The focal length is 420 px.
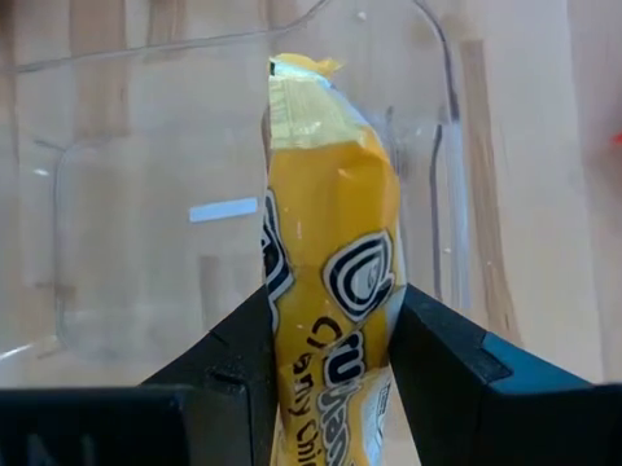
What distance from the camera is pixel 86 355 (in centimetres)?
27.5

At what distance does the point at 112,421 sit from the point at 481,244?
0.23m

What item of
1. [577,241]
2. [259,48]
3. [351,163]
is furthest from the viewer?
[259,48]

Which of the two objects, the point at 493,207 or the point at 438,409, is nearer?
the point at 438,409

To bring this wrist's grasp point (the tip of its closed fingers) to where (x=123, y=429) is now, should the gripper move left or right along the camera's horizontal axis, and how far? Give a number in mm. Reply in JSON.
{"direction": "left", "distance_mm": 24}

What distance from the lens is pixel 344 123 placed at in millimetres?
73

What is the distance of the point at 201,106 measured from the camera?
0.27m

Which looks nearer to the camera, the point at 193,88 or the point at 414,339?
the point at 414,339

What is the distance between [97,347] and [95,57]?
195mm

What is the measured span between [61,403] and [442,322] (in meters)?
0.06

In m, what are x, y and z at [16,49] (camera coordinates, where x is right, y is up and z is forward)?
(-0.209, 0.130, 0.291)

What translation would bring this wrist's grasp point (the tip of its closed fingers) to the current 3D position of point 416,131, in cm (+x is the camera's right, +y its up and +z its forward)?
(5.1, 7.6, 13.2)

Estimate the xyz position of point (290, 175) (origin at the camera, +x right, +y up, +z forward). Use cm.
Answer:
(-0.3, 1.0, 7.2)

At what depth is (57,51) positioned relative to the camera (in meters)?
0.28

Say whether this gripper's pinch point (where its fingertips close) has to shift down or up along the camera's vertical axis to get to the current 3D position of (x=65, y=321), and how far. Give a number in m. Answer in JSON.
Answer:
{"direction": "down", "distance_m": 0.041}

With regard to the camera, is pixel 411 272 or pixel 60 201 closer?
pixel 411 272

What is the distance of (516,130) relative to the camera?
0.757 ft

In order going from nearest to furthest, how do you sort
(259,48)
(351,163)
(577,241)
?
(351,163), (577,241), (259,48)

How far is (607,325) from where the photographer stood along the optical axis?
22.0 cm

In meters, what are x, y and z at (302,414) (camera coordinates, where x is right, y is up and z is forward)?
(-0.002, -0.037, 0.085)

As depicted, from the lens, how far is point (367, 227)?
0.238ft

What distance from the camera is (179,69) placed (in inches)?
10.59

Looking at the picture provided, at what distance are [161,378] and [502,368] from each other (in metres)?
0.05

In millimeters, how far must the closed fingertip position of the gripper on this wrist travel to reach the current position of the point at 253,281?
154

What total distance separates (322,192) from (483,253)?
7.36 inches

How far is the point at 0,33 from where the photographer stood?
29.3cm

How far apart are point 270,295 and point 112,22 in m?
0.28
